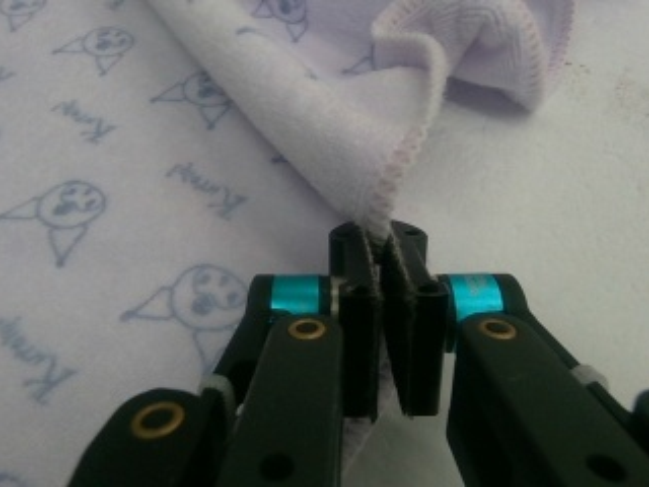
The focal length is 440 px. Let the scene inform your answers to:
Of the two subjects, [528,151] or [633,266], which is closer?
[633,266]

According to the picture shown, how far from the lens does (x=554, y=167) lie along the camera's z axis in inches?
5.30

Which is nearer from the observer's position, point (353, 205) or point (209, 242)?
point (353, 205)

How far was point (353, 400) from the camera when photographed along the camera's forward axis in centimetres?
8.0

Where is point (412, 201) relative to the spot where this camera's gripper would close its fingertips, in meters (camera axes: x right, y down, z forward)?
(0.016, -0.019, 0.017)

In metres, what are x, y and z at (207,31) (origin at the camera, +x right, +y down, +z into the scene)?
(-0.040, -0.072, 0.150)

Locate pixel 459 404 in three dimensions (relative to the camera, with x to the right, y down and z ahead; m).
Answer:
(0.022, 0.026, 0.071)

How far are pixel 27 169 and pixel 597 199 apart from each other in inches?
6.92

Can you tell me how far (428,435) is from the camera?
89 millimetres

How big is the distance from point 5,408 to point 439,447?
98 mm

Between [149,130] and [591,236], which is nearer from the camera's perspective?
[591,236]

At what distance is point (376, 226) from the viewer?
9.8 cm

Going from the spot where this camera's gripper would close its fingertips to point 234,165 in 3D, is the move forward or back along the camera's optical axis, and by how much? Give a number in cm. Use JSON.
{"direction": "forward", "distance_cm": 2.7}

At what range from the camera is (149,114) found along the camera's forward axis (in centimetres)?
15.4

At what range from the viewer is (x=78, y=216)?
0.429 feet

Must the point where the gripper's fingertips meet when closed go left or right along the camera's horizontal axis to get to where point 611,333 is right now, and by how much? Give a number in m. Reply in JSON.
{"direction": "right", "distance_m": 0.060}

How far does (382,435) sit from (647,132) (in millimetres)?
131

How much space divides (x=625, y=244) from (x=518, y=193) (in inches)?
1.22

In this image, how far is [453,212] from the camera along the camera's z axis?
0.127 metres

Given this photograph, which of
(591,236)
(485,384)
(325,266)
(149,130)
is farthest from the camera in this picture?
(149,130)

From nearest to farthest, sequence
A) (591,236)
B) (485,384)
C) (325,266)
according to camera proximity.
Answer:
(485,384)
(325,266)
(591,236)

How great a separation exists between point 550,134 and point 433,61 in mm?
46

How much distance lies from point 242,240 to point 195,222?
16 mm

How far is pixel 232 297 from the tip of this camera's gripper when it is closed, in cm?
3.5

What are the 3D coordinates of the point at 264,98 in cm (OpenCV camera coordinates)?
(-1.7, -4.2, 12.8)

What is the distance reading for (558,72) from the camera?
15.8 cm

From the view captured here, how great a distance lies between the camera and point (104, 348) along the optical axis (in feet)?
0.356
